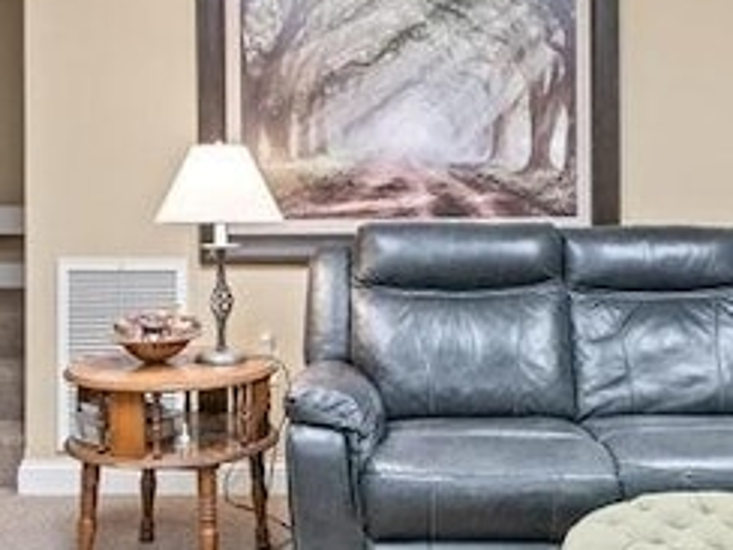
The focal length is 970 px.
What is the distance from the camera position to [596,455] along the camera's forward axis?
2.69 metres

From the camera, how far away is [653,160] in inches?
150

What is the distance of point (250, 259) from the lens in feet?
12.6

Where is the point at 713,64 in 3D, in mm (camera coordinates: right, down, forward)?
(1375, -838, 3756)

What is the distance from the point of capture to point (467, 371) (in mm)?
3138

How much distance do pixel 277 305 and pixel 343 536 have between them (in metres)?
1.36

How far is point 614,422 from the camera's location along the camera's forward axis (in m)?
3.03

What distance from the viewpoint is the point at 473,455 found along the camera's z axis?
2677 millimetres

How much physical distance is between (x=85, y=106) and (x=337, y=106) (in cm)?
99

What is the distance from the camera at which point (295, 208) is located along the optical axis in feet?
12.5

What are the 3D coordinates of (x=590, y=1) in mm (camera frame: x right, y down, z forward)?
(880, -1077, 3701)

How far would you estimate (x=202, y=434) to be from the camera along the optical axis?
9.81ft

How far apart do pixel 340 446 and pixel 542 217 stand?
155 cm

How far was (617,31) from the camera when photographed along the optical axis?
371 cm

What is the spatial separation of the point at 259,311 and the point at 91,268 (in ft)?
2.20

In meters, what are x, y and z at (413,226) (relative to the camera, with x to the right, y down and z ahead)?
(0.16, -0.17, 3.29)

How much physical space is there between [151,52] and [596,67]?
5.72ft

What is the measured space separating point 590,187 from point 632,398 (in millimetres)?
969
